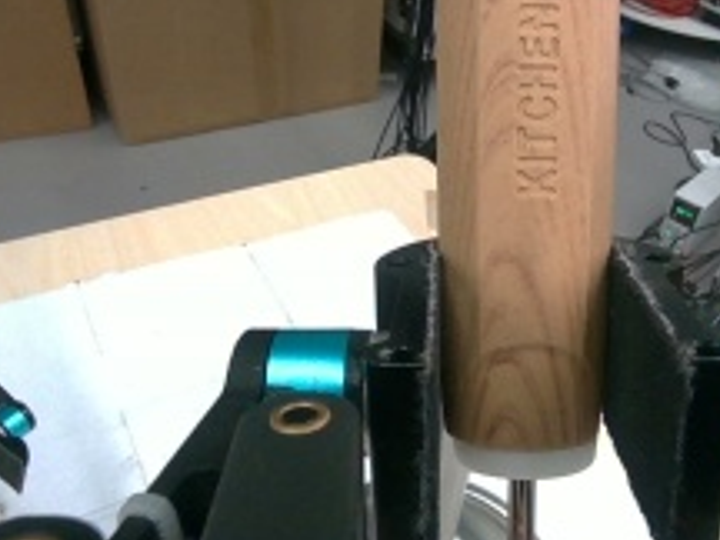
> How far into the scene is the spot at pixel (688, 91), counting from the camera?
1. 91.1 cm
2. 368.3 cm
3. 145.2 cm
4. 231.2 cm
4
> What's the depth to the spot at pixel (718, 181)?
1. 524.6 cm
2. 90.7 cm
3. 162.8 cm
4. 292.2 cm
3
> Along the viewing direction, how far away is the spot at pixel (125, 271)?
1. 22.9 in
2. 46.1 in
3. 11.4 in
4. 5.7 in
1
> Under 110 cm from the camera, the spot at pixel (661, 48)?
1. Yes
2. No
2
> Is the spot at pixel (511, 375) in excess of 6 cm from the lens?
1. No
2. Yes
2
